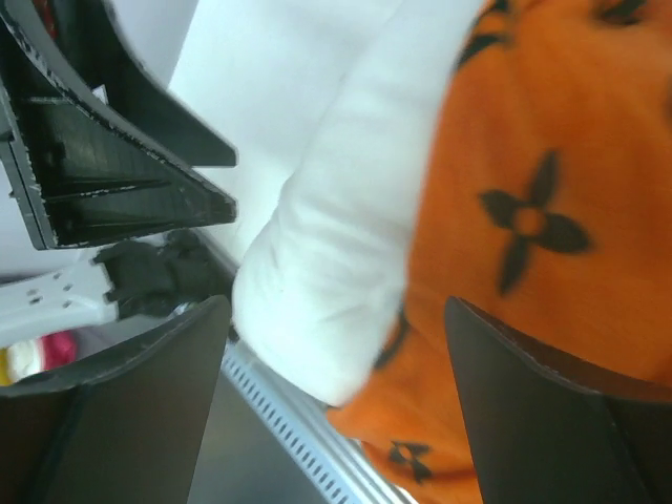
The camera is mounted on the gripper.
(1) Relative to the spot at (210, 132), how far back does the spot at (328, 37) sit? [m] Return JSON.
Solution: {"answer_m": 0.177}
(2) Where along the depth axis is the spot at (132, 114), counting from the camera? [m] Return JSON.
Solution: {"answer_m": 0.256}
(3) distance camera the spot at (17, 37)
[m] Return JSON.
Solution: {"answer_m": 0.145}
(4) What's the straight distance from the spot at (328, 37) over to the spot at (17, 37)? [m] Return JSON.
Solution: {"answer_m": 0.369}
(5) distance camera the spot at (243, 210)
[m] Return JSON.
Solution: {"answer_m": 0.536}
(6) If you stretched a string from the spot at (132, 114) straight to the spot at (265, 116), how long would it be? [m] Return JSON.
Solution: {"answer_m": 0.267}
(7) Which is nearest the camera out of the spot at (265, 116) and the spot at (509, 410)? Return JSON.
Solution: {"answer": "spot at (509, 410)"}
